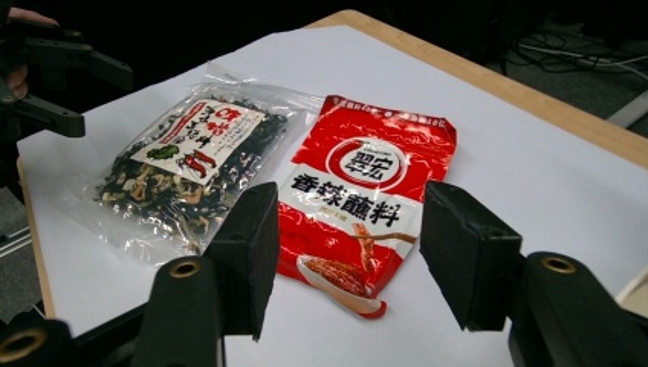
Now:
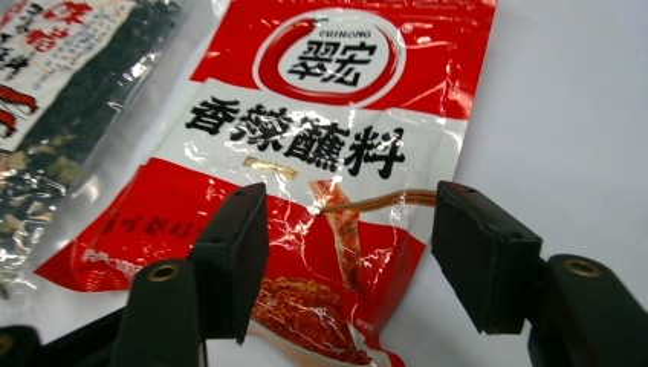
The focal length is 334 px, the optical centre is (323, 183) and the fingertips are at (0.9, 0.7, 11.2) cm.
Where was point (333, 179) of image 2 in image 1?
[363, 224]
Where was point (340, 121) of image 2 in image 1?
[369, 196]
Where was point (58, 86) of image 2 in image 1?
[226, 155]
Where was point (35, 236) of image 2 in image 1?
[213, 228]
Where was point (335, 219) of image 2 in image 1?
[362, 241]
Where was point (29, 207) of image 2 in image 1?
[210, 214]
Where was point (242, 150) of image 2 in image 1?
[319, 203]
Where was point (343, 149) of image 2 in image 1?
[369, 210]
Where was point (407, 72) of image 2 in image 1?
[406, 177]
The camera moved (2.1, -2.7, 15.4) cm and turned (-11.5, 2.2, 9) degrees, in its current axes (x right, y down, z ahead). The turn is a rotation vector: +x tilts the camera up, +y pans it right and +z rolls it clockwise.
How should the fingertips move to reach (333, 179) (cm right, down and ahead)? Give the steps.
Same point in image 1: (363, 224)
Lens distortion: small
Corrected for the turn = (363, 224) rotated by (11.5, -2.2, -9) degrees = (351, 151)
Disparity in y = 151 - 179 = -28 px
Pixels from centre = 151 - 183 = -32 px
Depth = (focal length × move down - pixels from centre × move ahead) / disparity = (334 × (-2.7) - (-32) × 15.4) / (-28) = (-901.8 - (-492.8)) / (-28) = -409 / (-28) = 14.6 cm
Right of the camera = (x - centre x) × depth / focal length = (333 - 323) × 14.6 / 334 = 0.4 cm
Down from the camera = (y - centre y) × depth / focal length = (179 - 183) × 14.6 / 334 = -0.2 cm
Offset = (right, down, depth) - fingertips = (0.4, -0.2, 14.6) - (0.9, 0.7, 11.2) = (-0.5, -0.9, 3.4) cm
Between the fingers? no
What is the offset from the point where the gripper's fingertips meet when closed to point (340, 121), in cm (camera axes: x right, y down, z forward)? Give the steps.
Same point in image 1: (369, 196)
Lens distortion: small, but the parallax is too slight for a reliable depth
Depth by eye ≈ 16.0 cm
Right of the camera = (x - centre x) × depth / focal length = (340 - 323) × 16.0 / 334 = 0.8 cm
Down from the camera = (y - centre y) × depth / focal length = (121 - 183) × 16.0 / 334 = -3.0 cm
Offset = (right, down, depth) - fingertips = (0.8, -3.0, 16.0) - (0.9, 0.7, 11.2) = (-0.1, -3.7, 4.8) cm
Between the fingers? no
